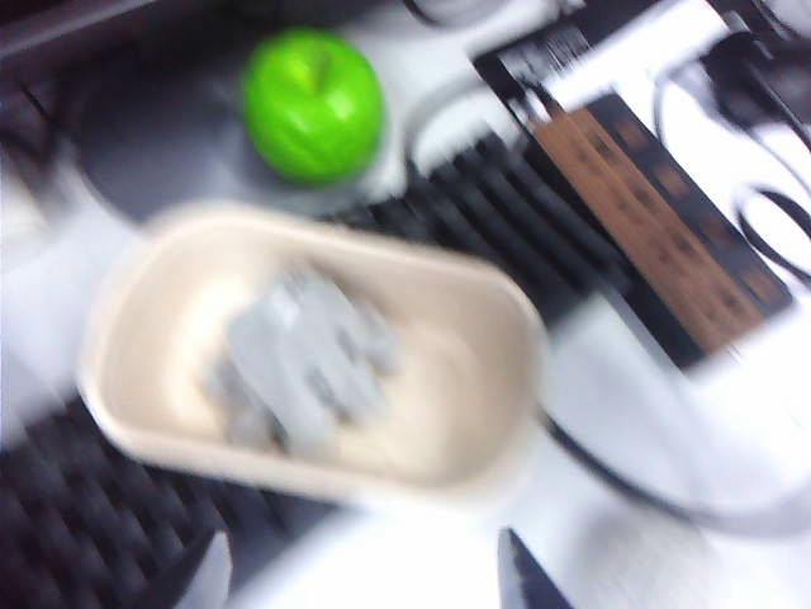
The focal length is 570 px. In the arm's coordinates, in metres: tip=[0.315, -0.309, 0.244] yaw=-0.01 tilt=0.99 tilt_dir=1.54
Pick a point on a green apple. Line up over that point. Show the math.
Green apple: pixel (313, 107)
Spot straight below the gripper: (376, 585)
Offset right in the picture ~ -0.044 m
Offset up in the picture ~ 0.224 m
Picture right, in the arm's axes = (cos(yaw), sin(yaw)) = (cos(-0.01), sin(-0.01)) = (1.000, -0.010)
Picture up, in the arm's axes = (-sin(yaw), cos(yaw)) = (0.010, 1.000)
Move = offset right * picture right + offset up * picture up = -0.044 * (1.000, -0.010) + 0.224 * (0.010, 1.000) = (-0.042, 0.224) m
Goal = tip + move = (0.315, -0.309) + (-0.042, 0.224) = (0.273, -0.085) m
Distance to move = sqrt((-0.042)**2 + 0.224**2) = 0.228 m
Lined up already (within 0.02 m)? 0.228 >= 0.02, so no
